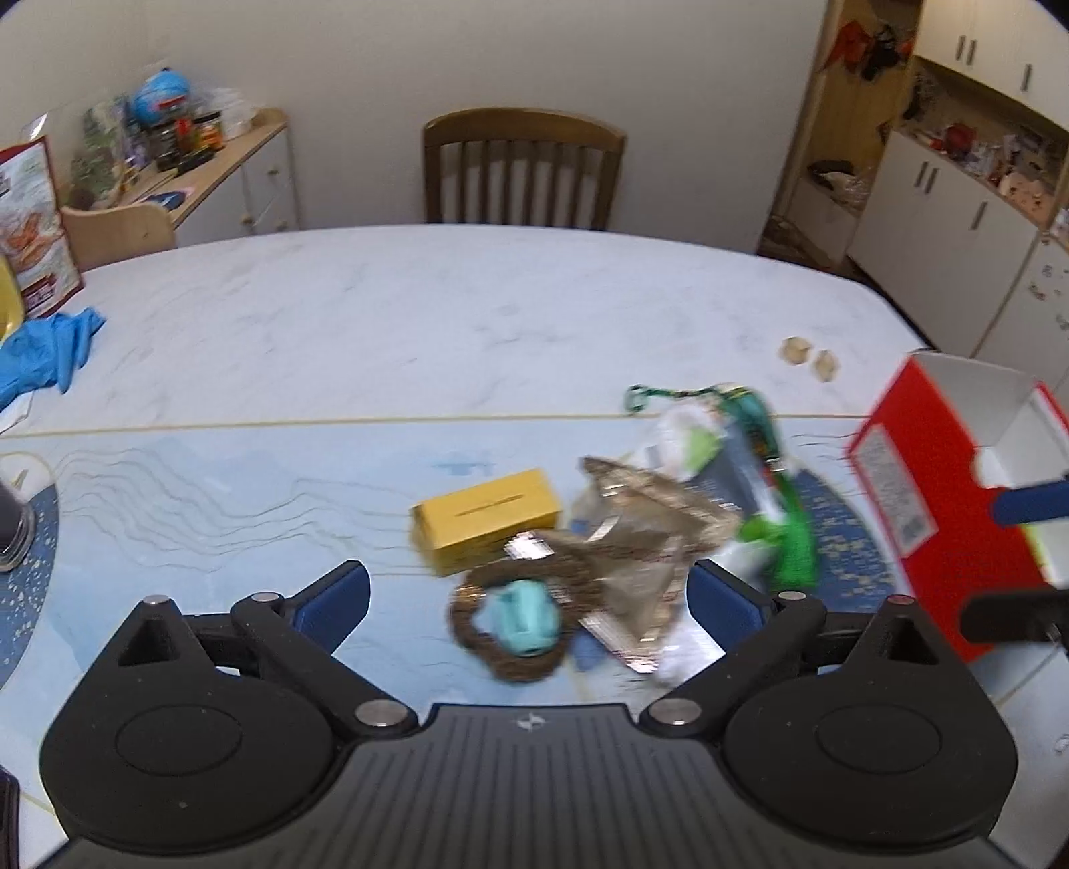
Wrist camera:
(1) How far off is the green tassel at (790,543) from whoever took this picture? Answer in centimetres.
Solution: I'd estimate 24.3 centimetres.
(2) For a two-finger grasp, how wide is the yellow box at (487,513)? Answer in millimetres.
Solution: I'd say 38 millimetres.
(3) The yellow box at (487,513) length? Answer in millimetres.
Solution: It's 81 millimetres long.
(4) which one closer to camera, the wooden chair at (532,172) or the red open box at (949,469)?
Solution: Pretty sure it's the red open box.
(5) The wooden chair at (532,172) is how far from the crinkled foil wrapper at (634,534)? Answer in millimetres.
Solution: The distance is about 1030 millimetres.
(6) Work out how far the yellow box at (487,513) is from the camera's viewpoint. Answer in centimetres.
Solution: Estimated at 25.2 centimetres.
